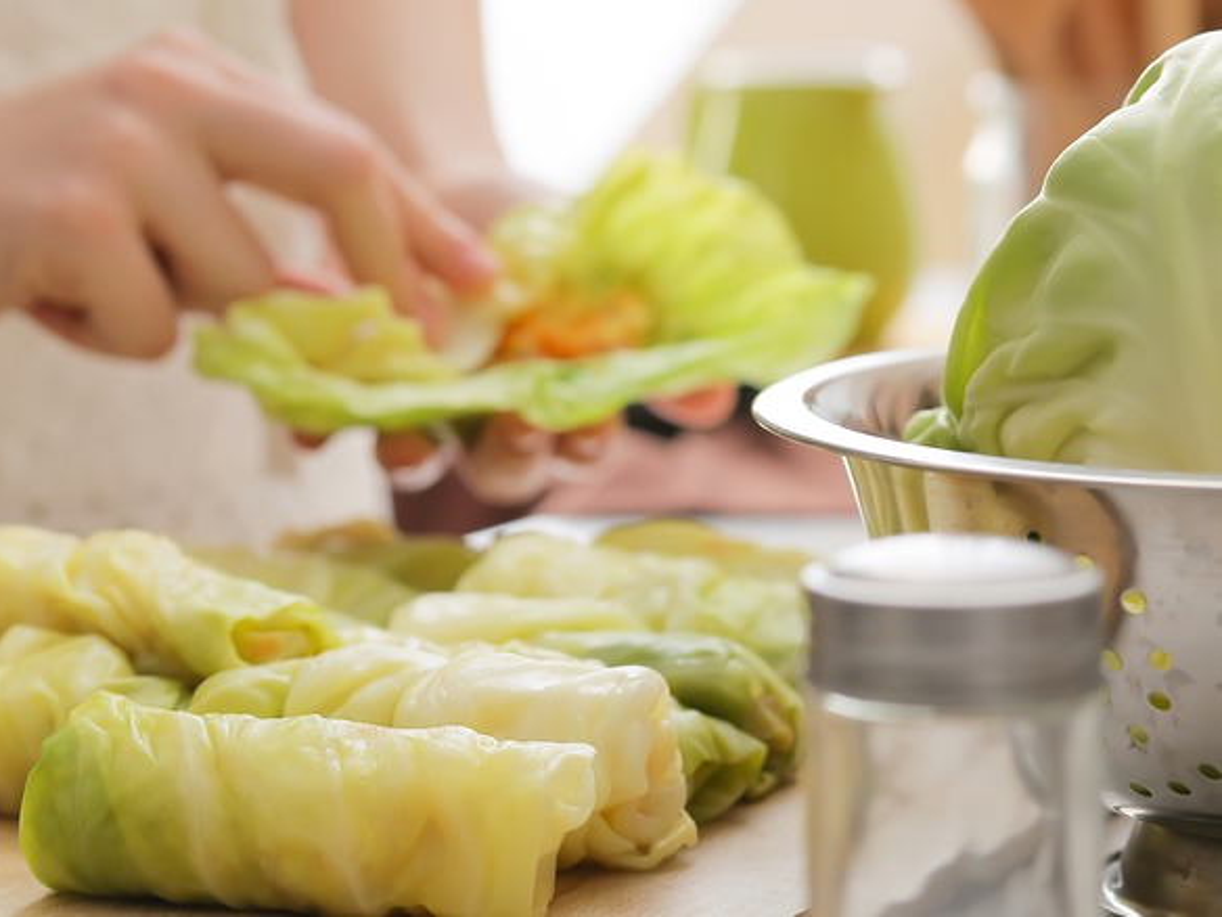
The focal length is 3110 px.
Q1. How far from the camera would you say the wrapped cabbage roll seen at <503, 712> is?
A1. That's 58.1 cm.

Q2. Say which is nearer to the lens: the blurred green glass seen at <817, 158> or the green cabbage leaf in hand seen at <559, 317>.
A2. Should be the green cabbage leaf in hand.

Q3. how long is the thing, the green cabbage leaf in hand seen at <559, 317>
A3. Somewhere around 17.7 cm.

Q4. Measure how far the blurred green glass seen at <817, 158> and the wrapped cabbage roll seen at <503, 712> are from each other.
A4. It comes to 52.0 cm.

